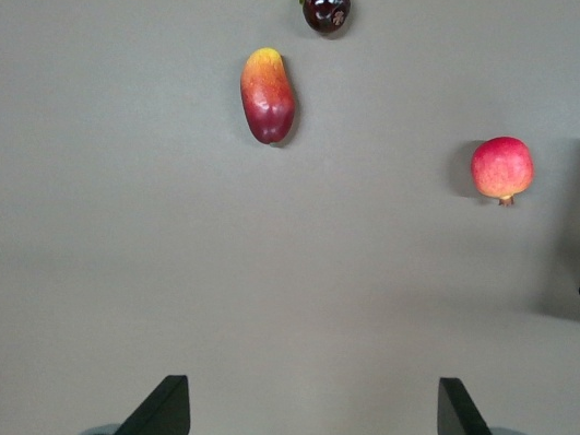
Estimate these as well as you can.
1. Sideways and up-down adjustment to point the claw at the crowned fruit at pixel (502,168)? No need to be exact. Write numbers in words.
Twenty-one centimetres right and twelve centimetres up.
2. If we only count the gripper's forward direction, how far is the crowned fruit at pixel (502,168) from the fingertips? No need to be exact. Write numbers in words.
Thirty-seven centimetres.
